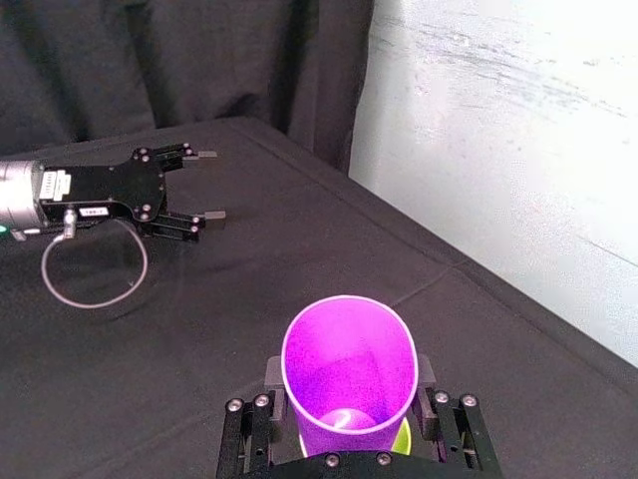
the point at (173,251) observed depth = 18 in
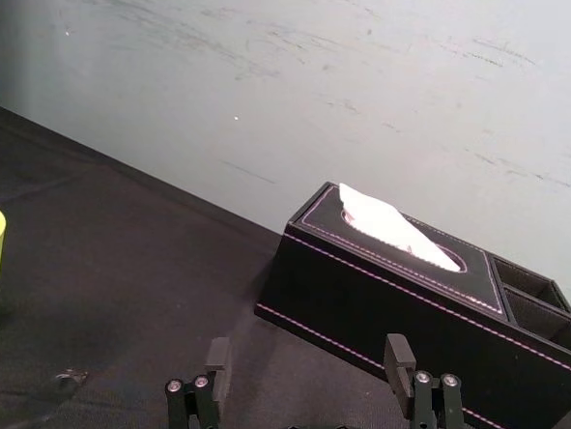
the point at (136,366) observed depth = 10 in
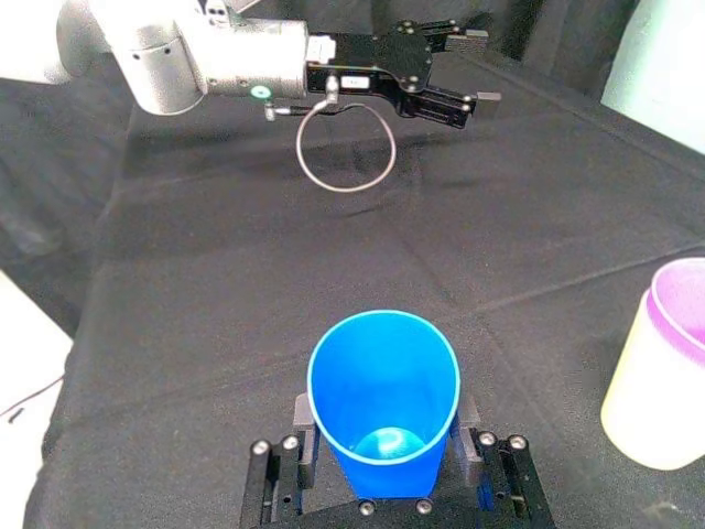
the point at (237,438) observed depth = 9 in
